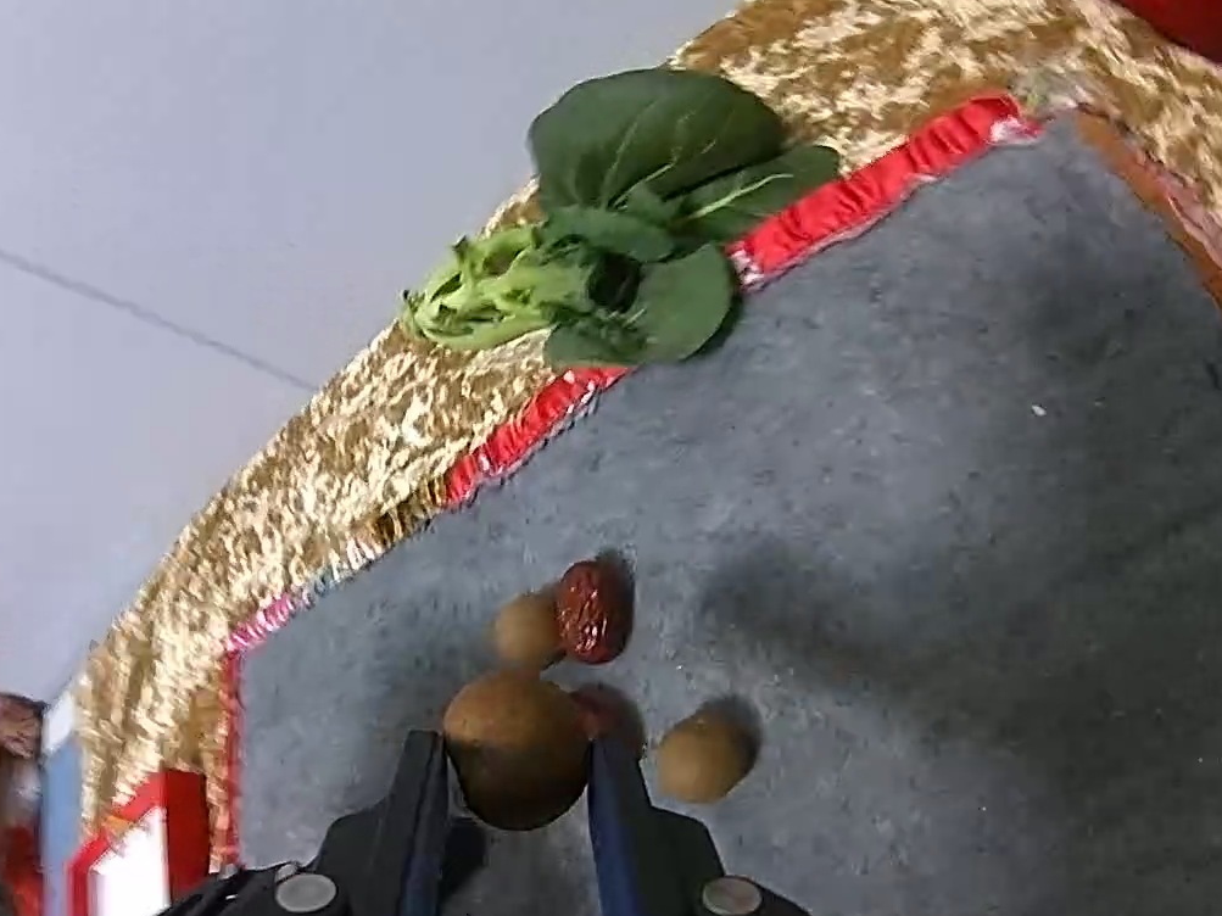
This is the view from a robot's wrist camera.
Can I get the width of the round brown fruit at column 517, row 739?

20mm

